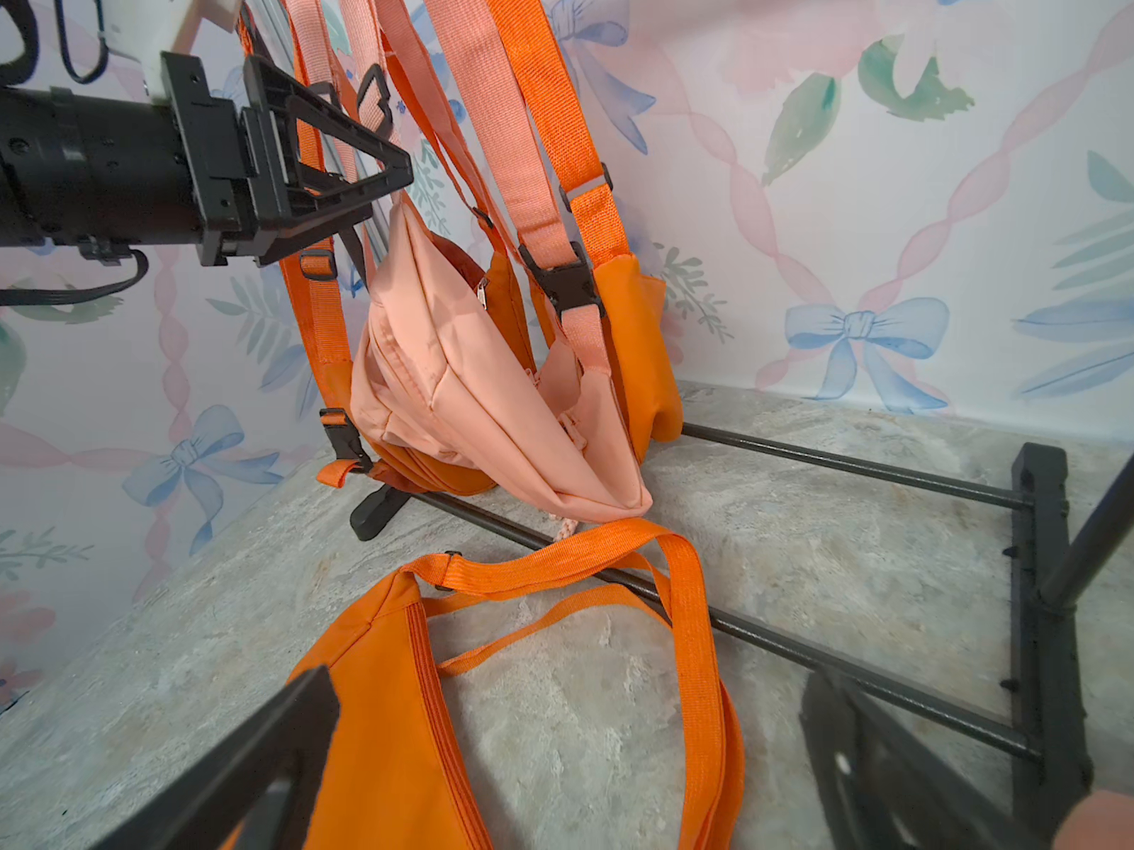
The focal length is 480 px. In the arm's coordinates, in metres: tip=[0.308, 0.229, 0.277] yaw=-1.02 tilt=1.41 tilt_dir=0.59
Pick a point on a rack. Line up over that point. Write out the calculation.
Rack: at (1049, 674)
Going straight down, the gripper lands: below the image
Offset right in the image ~ 0.235 m
Offset up in the image ~ 0.106 m
Image right, in the arm's axes = (cos(yaw), sin(yaw)) = (cos(-1.02), sin(-1.02)) = (0.523, -0.852)
Image up, in the arm's axes = (-sin(yaw), cos(yaw)) = (0.852, 0.523)
Move = offset right * image right + offset up * image up = 0.235 * (0.523, -0.852) + 0.106 * (0.852, 0.523) = (0.213, -0.145) m
Target = tip + move = (0.308, 0.229) + (0.213, -0.145) = (0.521, 0.084) m
Distance to move = sqrt(0.213**2 + (-0.145)**2) = 0.258 m
Lined up already (within 0.02 m)? 0.258 >= 0.02, so no
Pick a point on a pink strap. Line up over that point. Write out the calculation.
Pink strap: at (491, 83)
Going straight down, the gripper lands: below the image
Offset right in the image ~ -0.041 m
Offset up in the image ~ 0.327 m
Image right, in the arm's axes = (cos(yaw), sin(yaw)) = (cos(-1.02), sin(-1.02)) = (0.523, -0.852)
Image up, in the arm's axes = (-sin(yaw), cos(yaw)) = (0.852, 0.523)
Move = offset right * image right + offset up * image up = -0.041 * (0.523, -0.852) + 0.327 * (0.852, 0.523) = (0.257, 0.206) m
Target = tip + move = (0.308, 0.229) + (0.257, 0.206) = (0.565, 0.435) m
Distance to move = sqrt(0.257**2 + 0.206**2) = 0.329 m
Lined up already (within 0.02 m)? 0.329 >= 0.02, so no
